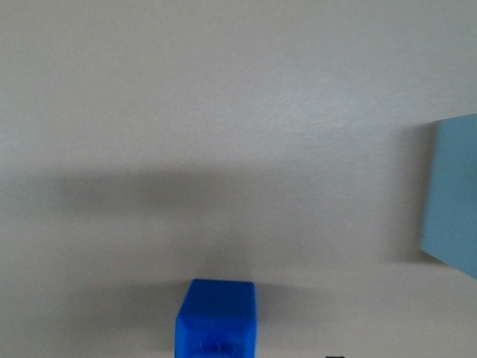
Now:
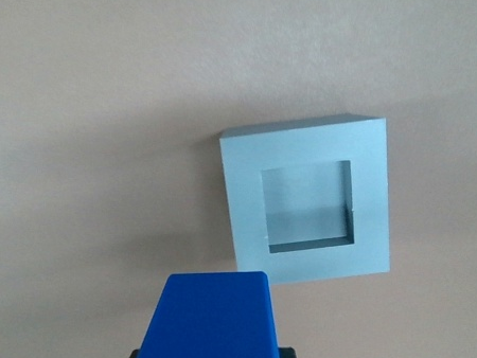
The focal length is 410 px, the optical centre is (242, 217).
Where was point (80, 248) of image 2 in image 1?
[243, 220]
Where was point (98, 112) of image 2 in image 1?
[311, 75]
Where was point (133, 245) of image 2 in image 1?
[303, 229]
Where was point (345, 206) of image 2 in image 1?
out of view
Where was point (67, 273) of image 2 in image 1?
[218, 247]
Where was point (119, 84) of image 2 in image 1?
[343, 50]
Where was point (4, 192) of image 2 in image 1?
[179, 139]
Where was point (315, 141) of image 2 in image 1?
out of view
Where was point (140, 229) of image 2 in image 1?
[317, 213]
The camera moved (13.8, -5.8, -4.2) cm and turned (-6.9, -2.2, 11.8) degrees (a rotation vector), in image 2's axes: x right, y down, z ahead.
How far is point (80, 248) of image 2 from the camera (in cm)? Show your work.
In image 1: (243, 220)
Lens distortion: small
Corrected for the turn = (243, 220) rotated by (6.9, 2.2, -11.8) degrees = (254, 169)
Shift in x = 254 - 80 = 174 px
Pixels from centre = 254 - 242 = 12 px
Depth = (focal length * move right - pixels from centre * move ahead) / shift = (410 * 13.8 - 12 * (-4.2)) / 174 = (5658 - (-50.4)) / 174 = 5708.4 / 174 = 32.8 cm
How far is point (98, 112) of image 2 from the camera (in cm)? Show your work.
In image 1: (311, 75)
Lens distortion: small
Corrected for the turn = (311, 75) rotated by (6.9, 2.2, -11.8) degrees = (294, 3)
Shift in x = 294 - 98 = 196 px
Pixels from centre = 294 - 242 = 52 px
Depth = (focal length * move right - pixels from centre * move ahead) / shift = (410 * 13.8 - 52 * (-4.2)) / 196 = (5658 - (-218.4)) / 196 = 5876.4 / 196 = 30.0 cm
